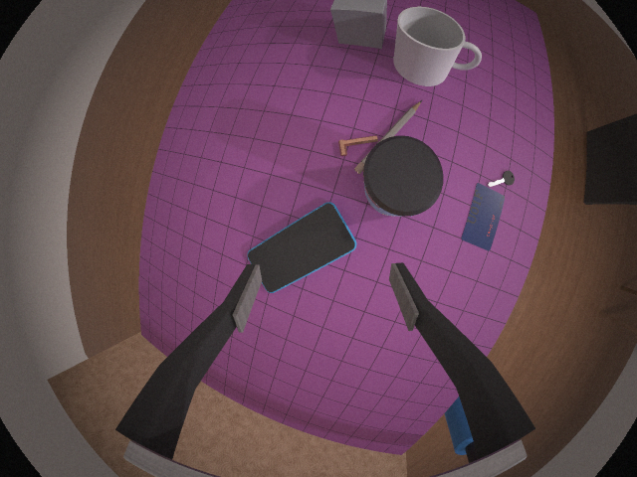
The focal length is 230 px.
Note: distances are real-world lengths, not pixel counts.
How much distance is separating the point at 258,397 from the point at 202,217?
375mm

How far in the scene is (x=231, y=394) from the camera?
15.49 inches

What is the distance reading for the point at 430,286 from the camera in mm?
290

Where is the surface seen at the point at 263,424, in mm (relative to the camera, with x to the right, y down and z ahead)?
(-117, 395, 358)

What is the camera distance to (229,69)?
31.9 centimetres

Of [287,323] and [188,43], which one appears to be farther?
[188,43]

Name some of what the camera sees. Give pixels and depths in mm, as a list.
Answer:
- block [360,22]: 212 mm
- can [402,177]: 182 mm
- mug [425,58]: 195 mm
- hex key [354,142]: 285 mm
- phone [303,247]: 314 mm
- card [483,217]: 262 mm

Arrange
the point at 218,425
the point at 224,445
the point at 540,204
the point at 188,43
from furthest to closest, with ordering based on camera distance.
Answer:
the point at 188,43 → the point at 218,425 → the point at 224,445 → the point at 540,204

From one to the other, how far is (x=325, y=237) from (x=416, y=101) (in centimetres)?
23.9

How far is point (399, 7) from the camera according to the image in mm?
241

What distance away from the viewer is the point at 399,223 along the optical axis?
0.291m

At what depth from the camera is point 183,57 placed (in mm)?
1351

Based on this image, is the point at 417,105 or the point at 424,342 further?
the point at 424,342

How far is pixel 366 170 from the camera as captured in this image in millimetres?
189

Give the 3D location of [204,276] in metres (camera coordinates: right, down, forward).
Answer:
(-0.203, 0.068, 0.367)

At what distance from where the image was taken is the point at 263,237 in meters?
0.334

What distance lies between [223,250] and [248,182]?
0.392 feet

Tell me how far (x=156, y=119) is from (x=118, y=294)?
1.903m
